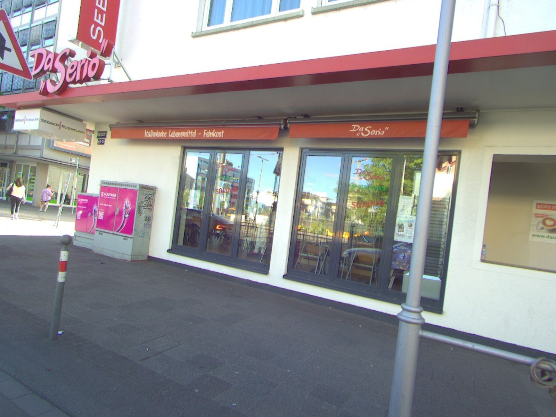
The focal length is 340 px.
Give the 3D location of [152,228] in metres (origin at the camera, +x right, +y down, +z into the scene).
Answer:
(-3.01, 0.46, 8.10)

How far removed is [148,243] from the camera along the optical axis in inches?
316

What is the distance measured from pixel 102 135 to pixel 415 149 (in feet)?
26.0

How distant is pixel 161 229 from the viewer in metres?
7.99

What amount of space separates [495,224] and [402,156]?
260 cm

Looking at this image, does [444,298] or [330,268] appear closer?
[444,298]

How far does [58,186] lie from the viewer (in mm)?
28582

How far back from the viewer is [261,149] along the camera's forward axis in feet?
22.6

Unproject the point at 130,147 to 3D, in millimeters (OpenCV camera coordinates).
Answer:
(-3802, -1498, 8723)

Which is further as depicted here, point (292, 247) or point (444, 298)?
point (292, 247)

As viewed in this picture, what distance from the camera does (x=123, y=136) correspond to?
325 inches

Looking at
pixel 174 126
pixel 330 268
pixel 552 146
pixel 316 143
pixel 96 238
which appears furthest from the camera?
pixel 96 238

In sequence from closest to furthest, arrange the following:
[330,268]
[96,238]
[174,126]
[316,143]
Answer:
1. [316,143]
2. [330,268]
3. [174,126]
4. [96,238]

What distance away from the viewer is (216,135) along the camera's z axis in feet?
22.7

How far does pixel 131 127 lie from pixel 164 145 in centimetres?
87

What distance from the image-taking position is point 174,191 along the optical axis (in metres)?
7.87

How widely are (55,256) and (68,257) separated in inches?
10.6

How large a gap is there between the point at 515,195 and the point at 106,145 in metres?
9.55

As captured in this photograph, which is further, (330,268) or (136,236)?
(136,236)

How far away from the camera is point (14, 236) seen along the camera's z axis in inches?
371

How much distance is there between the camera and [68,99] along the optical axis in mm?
7334

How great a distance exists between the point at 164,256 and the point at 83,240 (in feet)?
8.61

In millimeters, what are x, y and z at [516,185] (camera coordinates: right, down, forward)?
(4480, -416, 6607)
